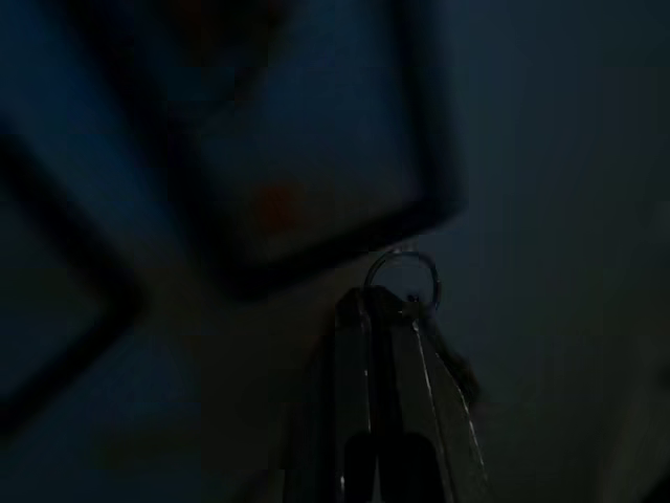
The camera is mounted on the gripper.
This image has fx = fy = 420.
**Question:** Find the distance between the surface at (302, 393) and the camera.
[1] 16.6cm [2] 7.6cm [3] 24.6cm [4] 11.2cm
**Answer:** 2

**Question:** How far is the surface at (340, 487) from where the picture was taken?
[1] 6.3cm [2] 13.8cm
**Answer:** 1

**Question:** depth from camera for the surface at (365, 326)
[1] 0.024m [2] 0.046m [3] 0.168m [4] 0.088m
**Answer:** 4

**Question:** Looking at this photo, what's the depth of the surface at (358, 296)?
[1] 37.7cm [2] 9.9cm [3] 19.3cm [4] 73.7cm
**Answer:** 2

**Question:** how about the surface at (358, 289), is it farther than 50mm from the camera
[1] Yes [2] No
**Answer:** 1

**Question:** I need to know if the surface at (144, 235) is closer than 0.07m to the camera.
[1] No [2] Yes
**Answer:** 1

